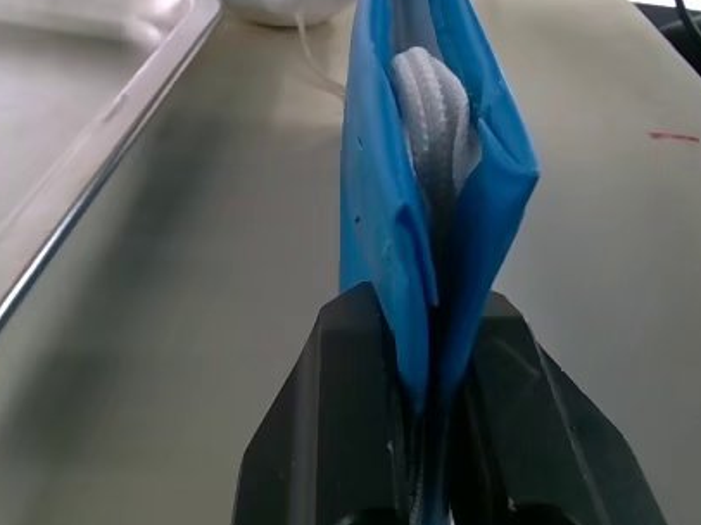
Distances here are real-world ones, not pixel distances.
straight-line distance the spot at (541, 380) to the spot at (587, 361): 4.0 in
line length the spot at (187, 57) to the spot at (617, 68): 8.0 in
additional distance the spot at (617, 68) beyond the spot at (587, 361): 5.8 in
the spot at (534, 382) camera range: 2.7 in
range to the spot at (69, 88): 9.2 in
